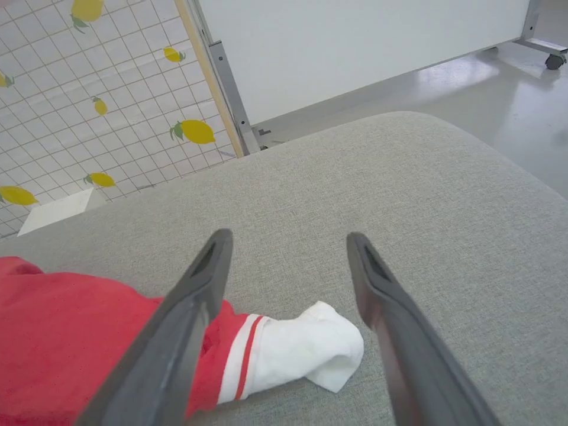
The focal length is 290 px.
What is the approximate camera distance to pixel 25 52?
2.096 feet

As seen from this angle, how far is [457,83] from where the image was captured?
3.672 ft

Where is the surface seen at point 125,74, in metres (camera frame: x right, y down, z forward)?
(-0.403, -0.354, 0.724)

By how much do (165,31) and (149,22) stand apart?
3.8 cm

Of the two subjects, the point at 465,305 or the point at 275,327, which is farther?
the point at 465,305

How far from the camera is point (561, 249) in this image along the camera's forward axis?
23.6cm

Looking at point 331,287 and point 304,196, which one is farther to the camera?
point 304,196

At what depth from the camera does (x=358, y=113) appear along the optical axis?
1.13m

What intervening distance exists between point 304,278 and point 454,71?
131.1 centimetres

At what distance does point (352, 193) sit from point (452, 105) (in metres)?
0.94

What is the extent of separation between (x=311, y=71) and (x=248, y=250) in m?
0.92

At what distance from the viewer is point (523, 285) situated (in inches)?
8.69

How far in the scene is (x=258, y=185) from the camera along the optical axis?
0.36 metres

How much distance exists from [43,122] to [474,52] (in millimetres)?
1499

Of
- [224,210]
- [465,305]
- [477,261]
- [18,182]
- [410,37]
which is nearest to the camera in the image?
[465,305]

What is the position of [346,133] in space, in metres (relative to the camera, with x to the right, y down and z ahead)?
(0.090, -0.115, 0.421)

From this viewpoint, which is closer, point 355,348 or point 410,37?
point 355,348

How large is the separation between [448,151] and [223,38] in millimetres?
812

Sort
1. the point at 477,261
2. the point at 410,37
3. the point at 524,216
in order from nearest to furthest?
the point at 477,261 < the point at 524,216 < the point at 410,37

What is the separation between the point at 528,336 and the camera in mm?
196

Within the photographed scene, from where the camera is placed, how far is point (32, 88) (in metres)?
0.69

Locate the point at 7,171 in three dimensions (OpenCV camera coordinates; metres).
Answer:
(-0.800, -0.121, 0.805)

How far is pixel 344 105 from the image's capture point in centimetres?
116.0
